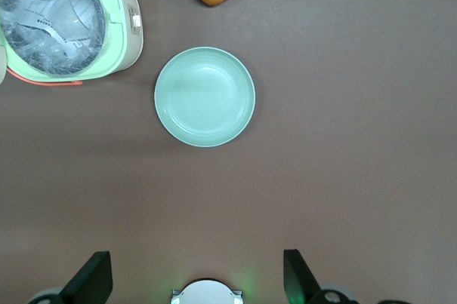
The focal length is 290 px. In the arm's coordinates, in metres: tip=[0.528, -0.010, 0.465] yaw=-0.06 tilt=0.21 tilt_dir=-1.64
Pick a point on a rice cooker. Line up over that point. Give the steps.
Rice cooker: pixel (64, 29)
Going straight down, the gripper lands at: (214, 99)
Offset right in the picture ~ -0.197 m
Offset up in the picture ~ 0.126 m
Picture right, in the arm's axes = (cos(yaw), sin(yaw)) = (cos(-0.06), sin(-0.06)) = (0.998, -0.060)
Picture up, in the arm's axes = (-sin(yaw), cos(yaw)) = (0.060, 0.998)
Move = offset right * picture right + offset up * picture up = -0.197 * (0.998, -0.060) + 0.126 * (0.060, 0.998) = (-0.189, 0.138) m
Target = tip + move = (0.528, -0.010) + (-0.189, 0.138) = (0.339, 0.128) m
Length of the move = sqrt((-0.189)**2 + 0.138**2) = 0.234 m
Lined up before moving (within 0.02 m)? 0.234 >= 0.02, so no
